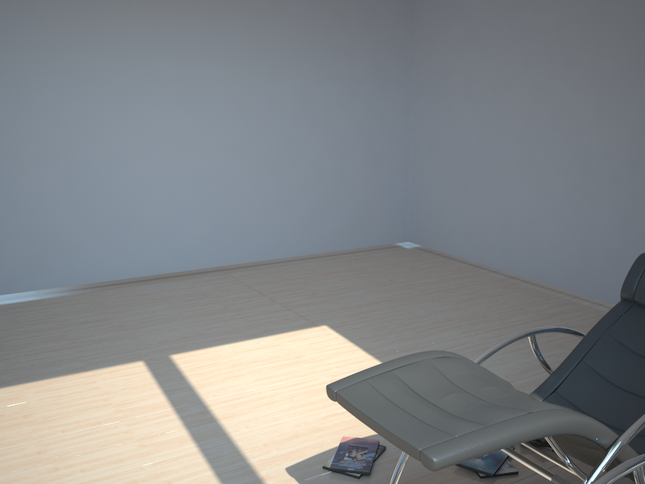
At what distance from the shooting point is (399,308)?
567cm

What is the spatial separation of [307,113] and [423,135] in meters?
1.37

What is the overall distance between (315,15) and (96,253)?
10.2ft

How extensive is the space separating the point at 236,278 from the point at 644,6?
4.10m

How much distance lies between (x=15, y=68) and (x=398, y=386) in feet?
14.9

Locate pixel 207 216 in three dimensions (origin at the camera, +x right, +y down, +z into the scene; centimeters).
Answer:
(-110, -24, 665)

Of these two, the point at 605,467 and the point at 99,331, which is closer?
the point at 605,467

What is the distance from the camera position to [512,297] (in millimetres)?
5983

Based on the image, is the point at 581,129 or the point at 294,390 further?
the point at 581,129

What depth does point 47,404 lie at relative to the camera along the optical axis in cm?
393

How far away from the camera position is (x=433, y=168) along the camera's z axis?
7450mm

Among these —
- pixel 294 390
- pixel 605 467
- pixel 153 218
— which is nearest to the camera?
pixel 605 467

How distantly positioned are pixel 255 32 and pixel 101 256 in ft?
8.25

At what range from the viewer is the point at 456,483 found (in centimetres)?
314

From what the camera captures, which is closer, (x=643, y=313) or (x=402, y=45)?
(x=643, y=313)

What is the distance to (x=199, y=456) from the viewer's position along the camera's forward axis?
11.1 feet

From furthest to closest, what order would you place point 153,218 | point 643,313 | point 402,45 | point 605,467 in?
point 402,45, point 153,218, point 643,313, point 605,467

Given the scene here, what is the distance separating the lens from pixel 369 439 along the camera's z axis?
11.4 ft

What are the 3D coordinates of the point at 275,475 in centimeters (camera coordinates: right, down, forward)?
(-22, 107, 321)

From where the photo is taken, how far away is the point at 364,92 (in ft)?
23.9

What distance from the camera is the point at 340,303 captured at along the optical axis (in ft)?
19.0

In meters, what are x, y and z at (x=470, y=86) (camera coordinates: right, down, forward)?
(1.46, -1.54, 6.83)

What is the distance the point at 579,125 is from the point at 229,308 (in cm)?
328
